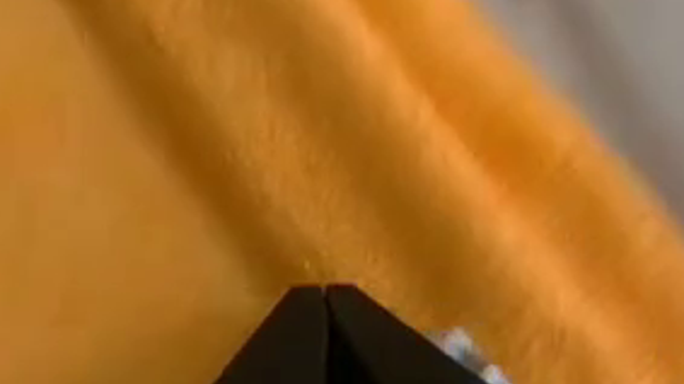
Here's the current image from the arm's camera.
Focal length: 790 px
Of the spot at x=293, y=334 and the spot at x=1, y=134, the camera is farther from the spot at x=1, y=134.
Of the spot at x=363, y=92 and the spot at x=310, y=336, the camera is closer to the spot at x=310, y=336.
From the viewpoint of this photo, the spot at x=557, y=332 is 114 mm away.
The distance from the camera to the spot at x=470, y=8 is 134 mm.
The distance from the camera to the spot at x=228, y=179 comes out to 115 mm.
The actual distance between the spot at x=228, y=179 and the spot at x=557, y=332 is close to 51 mm.
